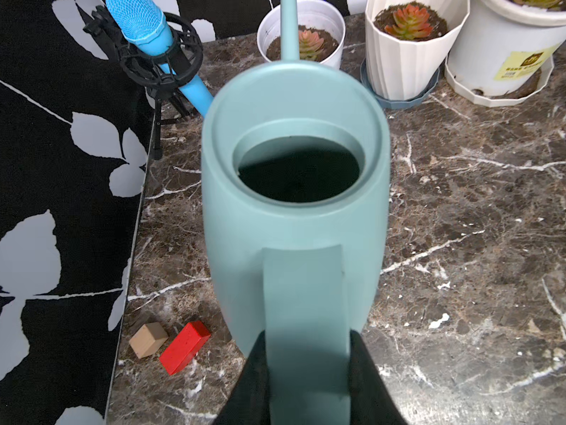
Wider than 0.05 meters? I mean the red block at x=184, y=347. no
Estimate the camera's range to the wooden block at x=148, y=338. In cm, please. 32.4 centimeters
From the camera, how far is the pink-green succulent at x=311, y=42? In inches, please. 14.1 inches
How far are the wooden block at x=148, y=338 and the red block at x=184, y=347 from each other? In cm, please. 5.3 centimeters
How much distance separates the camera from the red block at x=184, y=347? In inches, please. 12.5 inches
